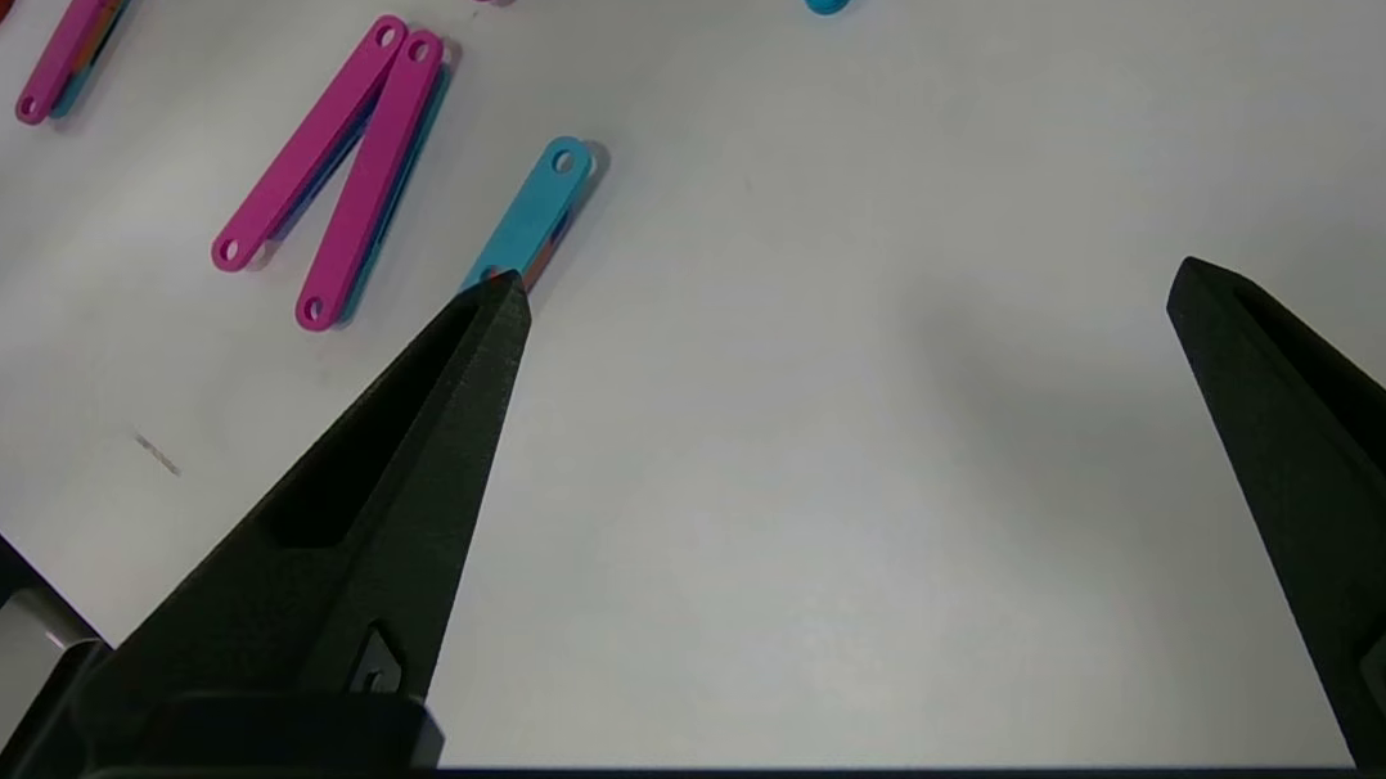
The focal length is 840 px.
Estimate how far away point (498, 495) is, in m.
0.30
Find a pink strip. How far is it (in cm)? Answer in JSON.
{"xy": [382, 157], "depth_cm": 33.4}
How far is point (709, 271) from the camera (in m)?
0.29
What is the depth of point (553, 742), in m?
0.28
